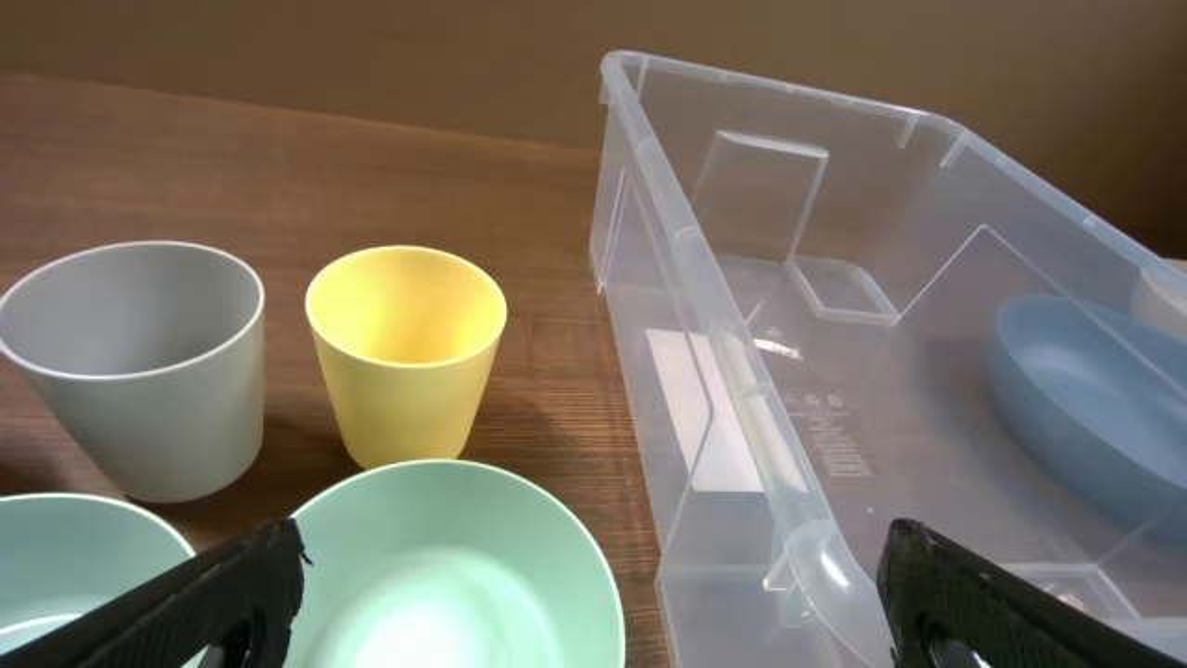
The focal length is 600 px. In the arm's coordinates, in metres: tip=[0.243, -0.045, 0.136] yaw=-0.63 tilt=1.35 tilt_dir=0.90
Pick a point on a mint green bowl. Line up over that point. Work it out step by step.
Mint green bowl: pixel (459, 581)
Spot straight below the gripper: below the picture
Error right in the picture ≈ -0.022 m
Error up in the picture ≈ 0.073 m
Picture right, in the arm's axes = (cos(yaw), sin(yaw)) = (cos(-0.63), sin(-0.63)) = (0.808, -0.589)
Picture up, in the arm's axes = (-sin(yaw), cos(yaw)) = (0.589, 0.808)
Move = error right · picture right + error up · picture up = -0.022 · (0.808, -0.589) + 0.073 · (0.589, 0.808) = (0.025, 0.072) m
Target = tip + move = (0.243, -0.045) + (0.025, 0.072) = (0.268, 0.027) m
Distance to move = √(0.025² + 0.072²) = 0.076 m
Already lined up (within 0.02 m)? 0.076 ≥ 0.02, so no
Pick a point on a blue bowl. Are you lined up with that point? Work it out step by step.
Blue bowl: pixel (1095, 414)
Spot straight below the gripper: below the picture
Error right in the picture ≈ 0.303 m
Error up in the picture ≈ 0.177 m
Picture right, in the arm's axes = (cos(yaw), sin(yaw)) = (cos(-0.63), sin(-0.63)) = (0.808, -0.589)
Picture up, in the arm's axes = (-sin(yaw), cos(yaw)) = (0.589, 0.808)
Move = error right · picture right + error up · picture up = 0.303 · (0.808, -0.589) + 0.177 · (0.589, 0.808) = (0.349, -0.035) m
Target = tip + move = (0.243, -0.045) + (0.349, -0.035) = (0.592, -0.080) m
Distance to move = √(0.349² + (-0.035)²) = 0.351 m
Lined up (within 0.02 m)? 0.351 ≥ 0.02, so no
